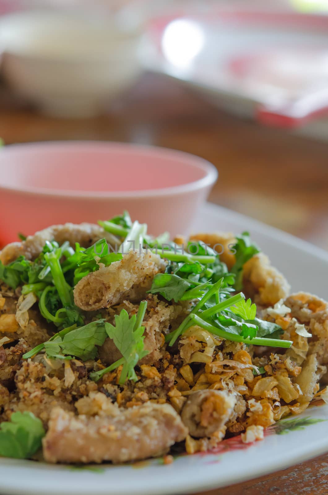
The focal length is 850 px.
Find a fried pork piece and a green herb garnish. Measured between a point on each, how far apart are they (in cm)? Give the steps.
Fried pork piece: at (113, 434), depth ≈ 27.7 cm
Green herb garnish: at (126, 343), depth ≈ 30.2 cm
Gap in the image plane ≈ 2.7 cm
Depth gap = 30.2 − 27.7 = 2.5 cm
Distance = √(gap in the image plane² + depth gap²) = √(2.7² + 2.5²) = 3.7 cm
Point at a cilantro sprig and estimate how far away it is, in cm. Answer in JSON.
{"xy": [230, 320], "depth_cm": 31.6}
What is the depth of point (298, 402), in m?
0.312
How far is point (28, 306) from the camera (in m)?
0.323
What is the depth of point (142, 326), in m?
0.305
